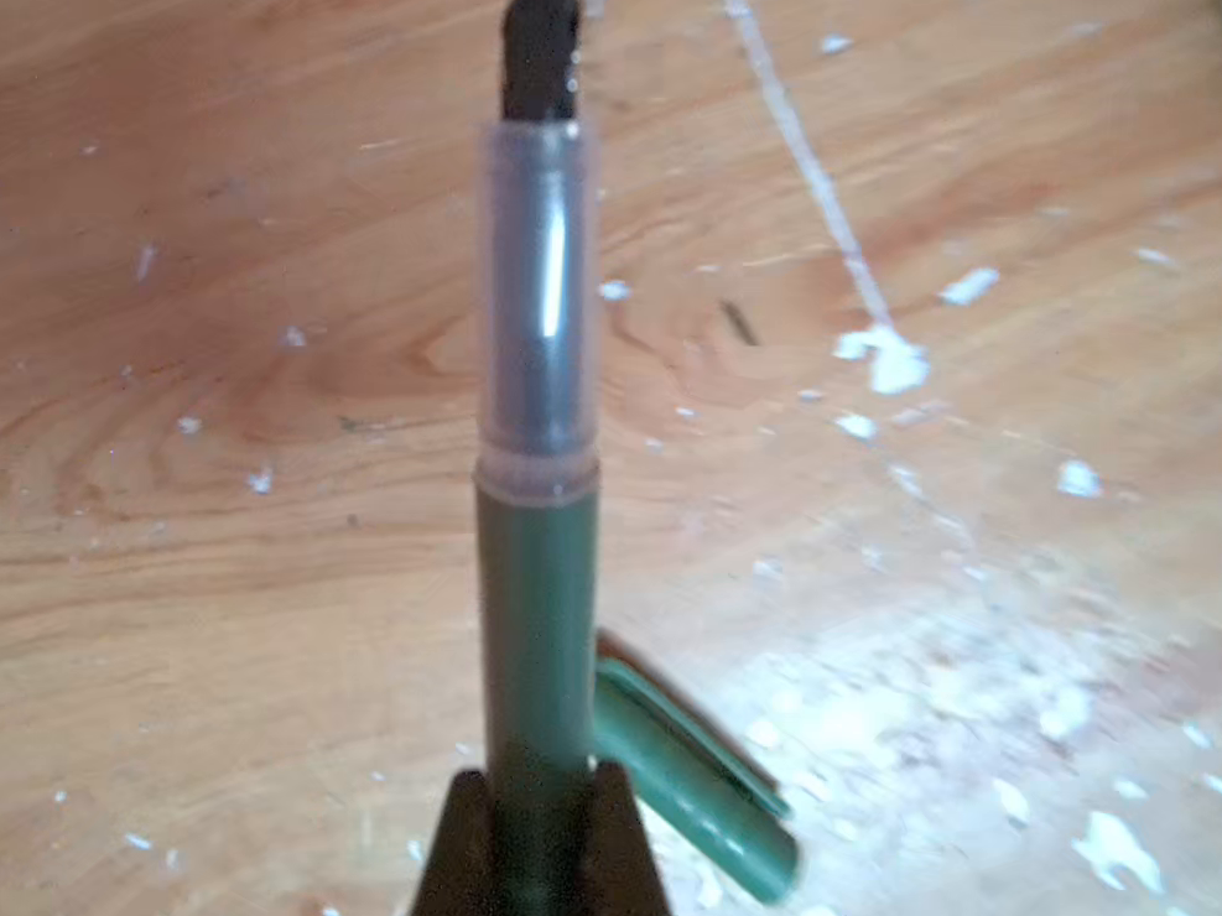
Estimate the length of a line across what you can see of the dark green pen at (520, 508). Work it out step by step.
Physical size ≈ 1.1 cm
Edges: (477, 508), (597, 508)
Apparent size = 597 - 477 = 120 px
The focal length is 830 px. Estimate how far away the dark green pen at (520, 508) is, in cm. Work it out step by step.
Distance from the camera = focal length * physical size / apparent size = 830 * 1.1 / 120 = 7.6 cm
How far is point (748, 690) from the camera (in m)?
0.171
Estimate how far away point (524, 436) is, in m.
0.073
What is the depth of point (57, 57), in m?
0.165
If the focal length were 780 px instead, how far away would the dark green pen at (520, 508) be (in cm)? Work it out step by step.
Distance from the camera = focal length * physical size / apparent size = 780 * 1.1 / 120 = 7.2 cm
